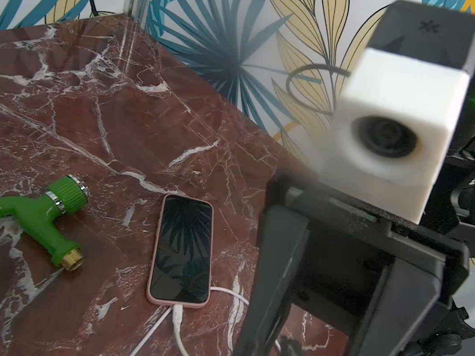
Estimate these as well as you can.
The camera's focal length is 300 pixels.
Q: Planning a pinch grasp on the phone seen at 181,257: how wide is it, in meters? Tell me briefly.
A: The phone seen at 181,257 is roughly 0.075 m across.
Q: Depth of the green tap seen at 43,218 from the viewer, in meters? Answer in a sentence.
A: The distance between the lens and the green tap seen at 43,218 is 0.317 m.
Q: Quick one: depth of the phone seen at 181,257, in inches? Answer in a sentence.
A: From where the picture was taken, the phone seen at 181,257 is about 15.2 in away.
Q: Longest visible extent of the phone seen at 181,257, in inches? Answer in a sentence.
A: Based on the photo, the length of the phone seen at 181,257 is estimated at 5.9 in.
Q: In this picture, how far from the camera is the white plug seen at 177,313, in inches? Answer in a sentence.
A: Along the camera's viewing axis, the white plug seen at 177,313 is 13.5 in out.
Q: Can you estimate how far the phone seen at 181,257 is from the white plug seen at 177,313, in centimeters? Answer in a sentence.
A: The vector from the white plug seen at 177,313 to the phone seen at 181,257 has a length of 6.8 cm.
